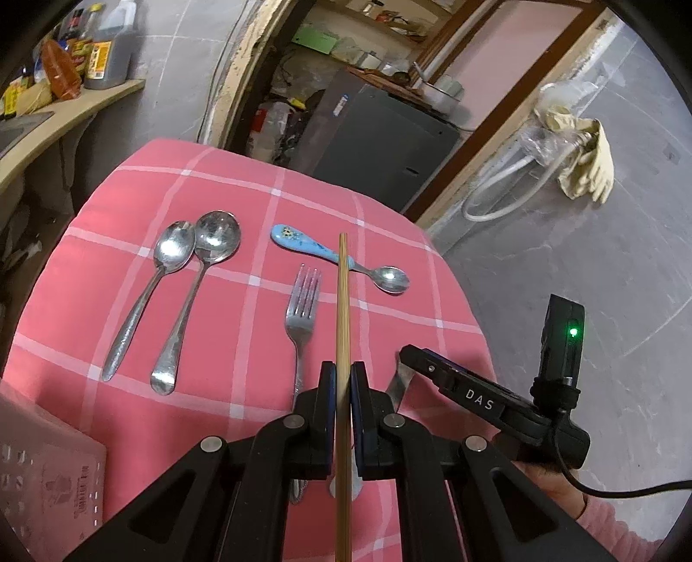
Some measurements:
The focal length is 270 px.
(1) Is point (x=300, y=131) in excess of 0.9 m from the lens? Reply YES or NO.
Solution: YES
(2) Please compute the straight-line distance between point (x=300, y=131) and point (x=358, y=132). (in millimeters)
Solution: Roughly 668 mm
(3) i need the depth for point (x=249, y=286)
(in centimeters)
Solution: Roughly 20.7 cm
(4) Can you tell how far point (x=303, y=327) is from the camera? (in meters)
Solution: Roughly 0.211 m
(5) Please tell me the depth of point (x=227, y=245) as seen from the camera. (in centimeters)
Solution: Roughly 20.4 cm
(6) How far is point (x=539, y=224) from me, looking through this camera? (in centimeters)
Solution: Roughly 56.7 cm
